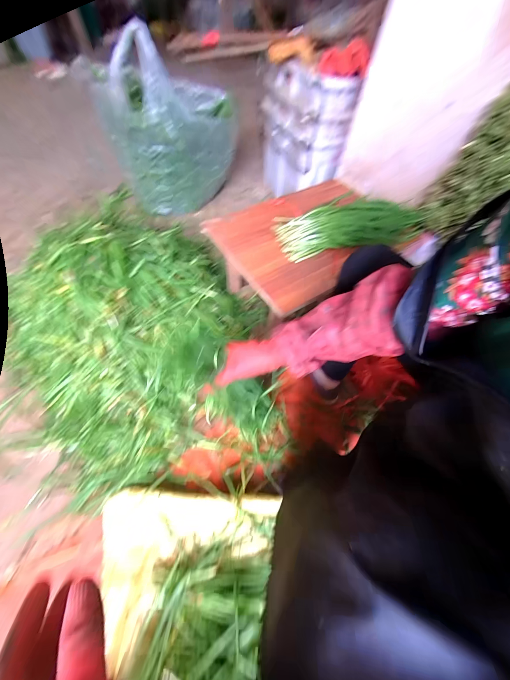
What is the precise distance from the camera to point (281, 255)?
63.3cm

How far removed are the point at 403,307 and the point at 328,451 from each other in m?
0.517

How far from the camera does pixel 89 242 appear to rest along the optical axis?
1.928 ft

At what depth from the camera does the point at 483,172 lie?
573mm

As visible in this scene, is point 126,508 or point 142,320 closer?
point 126,508

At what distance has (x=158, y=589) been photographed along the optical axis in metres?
0.476

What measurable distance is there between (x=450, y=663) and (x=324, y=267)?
61.5cm

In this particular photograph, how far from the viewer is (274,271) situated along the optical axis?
59.6 centimetres

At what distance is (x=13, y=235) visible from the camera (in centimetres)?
100.7

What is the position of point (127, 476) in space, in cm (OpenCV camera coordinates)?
(-31.3, 33.5, 57.7)

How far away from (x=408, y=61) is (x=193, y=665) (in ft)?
5.522

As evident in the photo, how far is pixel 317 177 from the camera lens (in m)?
1.002

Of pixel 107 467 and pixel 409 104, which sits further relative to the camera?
pixel 409 104

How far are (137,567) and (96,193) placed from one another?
4.743ft

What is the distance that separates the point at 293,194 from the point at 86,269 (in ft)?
2.165

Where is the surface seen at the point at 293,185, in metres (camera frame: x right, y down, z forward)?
(0.178, -0.721, 1.096)

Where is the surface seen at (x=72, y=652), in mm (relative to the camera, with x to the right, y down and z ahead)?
(-105, 180, 135)

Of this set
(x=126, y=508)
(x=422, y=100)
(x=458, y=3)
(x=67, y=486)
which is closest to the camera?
(x=126, y=508)

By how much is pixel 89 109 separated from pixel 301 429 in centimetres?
137.0

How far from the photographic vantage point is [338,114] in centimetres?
82.0

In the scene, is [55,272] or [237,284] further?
[237,284]

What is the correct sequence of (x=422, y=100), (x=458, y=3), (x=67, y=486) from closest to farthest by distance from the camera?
(x=67, y=486) < (x=458, y=3) < (x=422, y=100)

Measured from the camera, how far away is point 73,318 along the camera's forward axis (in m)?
0.569
